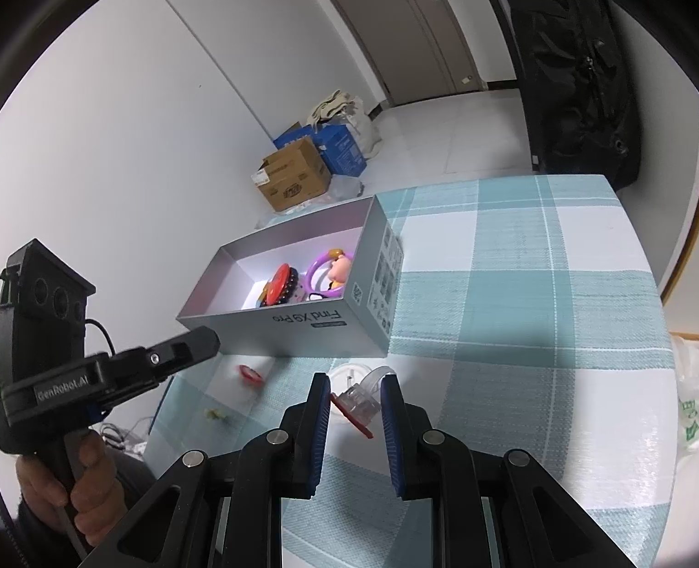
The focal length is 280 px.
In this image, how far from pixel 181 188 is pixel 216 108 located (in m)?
0.421

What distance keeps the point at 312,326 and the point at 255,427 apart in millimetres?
98

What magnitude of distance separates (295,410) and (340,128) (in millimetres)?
1413

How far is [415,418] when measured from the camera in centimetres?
8.5

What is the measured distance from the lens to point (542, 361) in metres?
0.125

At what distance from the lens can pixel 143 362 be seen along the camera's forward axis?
10.9 centimetres

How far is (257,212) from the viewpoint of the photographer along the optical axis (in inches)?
47.71

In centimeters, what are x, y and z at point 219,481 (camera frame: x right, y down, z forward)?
(-3.7, 5.4, 5.8)

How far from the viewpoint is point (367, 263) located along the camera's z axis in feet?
0.556

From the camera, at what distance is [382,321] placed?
7.00 inches

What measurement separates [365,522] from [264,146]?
4.712 feet

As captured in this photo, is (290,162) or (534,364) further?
(290,162)

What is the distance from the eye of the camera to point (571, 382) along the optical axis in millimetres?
108

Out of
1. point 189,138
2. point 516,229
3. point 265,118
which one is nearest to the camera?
point 516,229

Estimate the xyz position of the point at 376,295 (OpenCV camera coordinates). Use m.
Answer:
(0.017, 0.007, 0.174)

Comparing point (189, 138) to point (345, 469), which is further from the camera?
point (189, 138)

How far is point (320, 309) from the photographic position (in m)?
0.150

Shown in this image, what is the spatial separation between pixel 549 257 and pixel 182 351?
241 millimetres

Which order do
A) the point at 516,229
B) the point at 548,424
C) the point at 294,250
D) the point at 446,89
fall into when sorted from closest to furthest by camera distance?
the point at 548,424 → the point at 516,229 → the point at 294,250 → the point at 446,89

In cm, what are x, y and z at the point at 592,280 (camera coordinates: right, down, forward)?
(15.9, -0.7, 13.5)

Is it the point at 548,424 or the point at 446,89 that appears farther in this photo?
the point at 446,89

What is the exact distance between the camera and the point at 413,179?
115.9 centimetres

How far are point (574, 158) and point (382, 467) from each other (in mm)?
458
